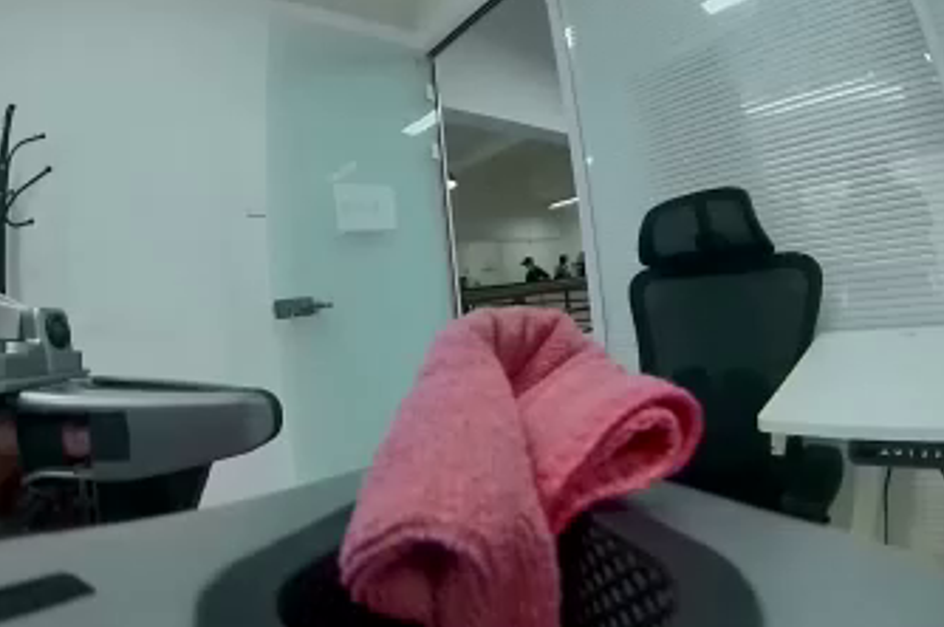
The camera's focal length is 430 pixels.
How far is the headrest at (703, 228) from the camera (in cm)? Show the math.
Actual span: about 18.2 cm
Opposite edges: (700, 192), (707, 263)
Apparent span = sqrt((707 - 700)^2 + (263 - 192)^2) = 71 px
Depth = focal length * actual span / apparent span = 430 * 18.2 / 71 = 110.2 cm
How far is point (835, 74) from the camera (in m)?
0.862
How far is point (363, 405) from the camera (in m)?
1.761
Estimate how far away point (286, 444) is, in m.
1.543
